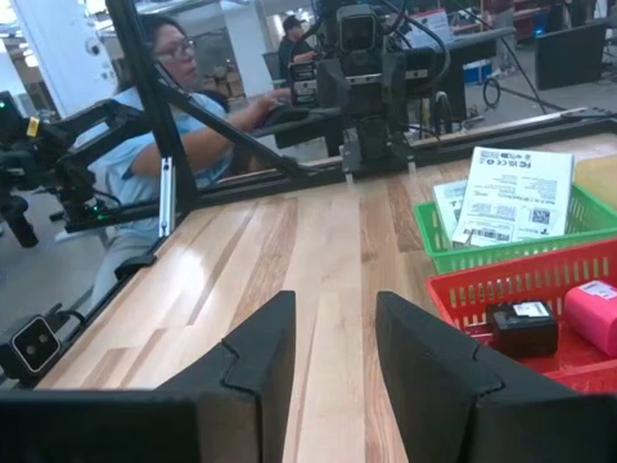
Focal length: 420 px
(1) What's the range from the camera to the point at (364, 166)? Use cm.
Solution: Approximately 72.5 centimetres.
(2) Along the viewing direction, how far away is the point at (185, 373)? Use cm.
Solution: I'd say 6.4 centimetres.
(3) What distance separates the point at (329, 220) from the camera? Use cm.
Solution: Roughly 60.3 centimetres from the viewpoint.
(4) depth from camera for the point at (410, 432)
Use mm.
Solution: Maybe 83 millimetres.
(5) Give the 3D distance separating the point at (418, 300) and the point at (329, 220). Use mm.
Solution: 242 millimetres or so.
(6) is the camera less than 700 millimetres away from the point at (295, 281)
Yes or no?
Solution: Yes.
